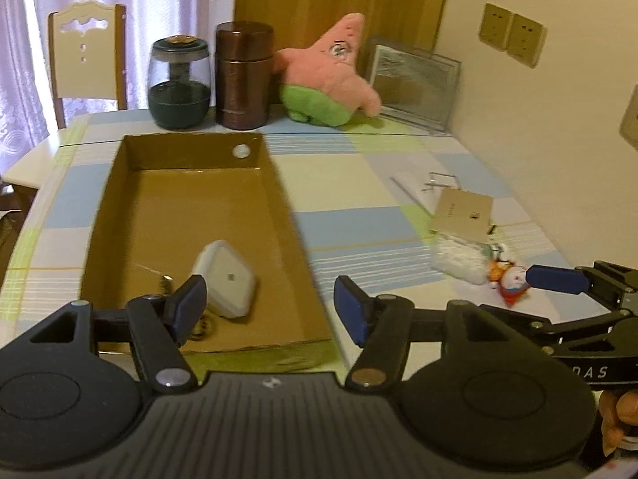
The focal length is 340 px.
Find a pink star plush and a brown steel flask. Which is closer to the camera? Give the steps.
Pink star plush: at (321, 91), depth ≈ 59.0 cm
Brown steel flask: at (244, 44), depth ≈ 53.4 cm
Depths: 53.4 < 59.0
Closer to the camera: brown steel flask
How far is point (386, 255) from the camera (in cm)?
41.2
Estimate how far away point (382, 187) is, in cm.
52.3
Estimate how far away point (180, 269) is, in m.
0.366
